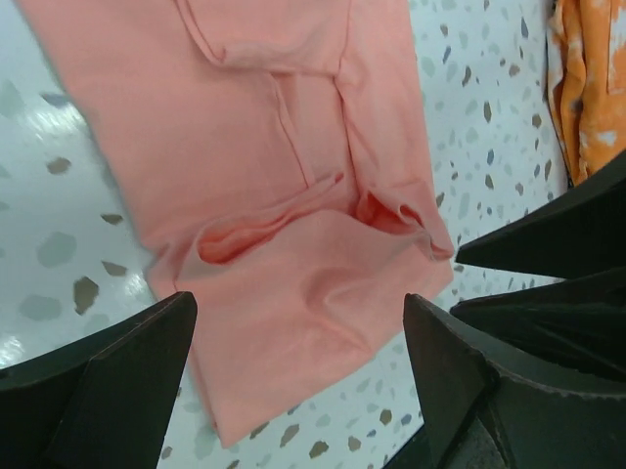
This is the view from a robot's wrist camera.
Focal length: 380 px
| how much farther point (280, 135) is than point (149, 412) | 0.142 m |
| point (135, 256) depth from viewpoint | 0.216 m |
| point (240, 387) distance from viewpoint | 0.256 m |
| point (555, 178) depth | 0.480 m |
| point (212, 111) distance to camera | 0.223 m |
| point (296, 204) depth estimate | 0.256 m |
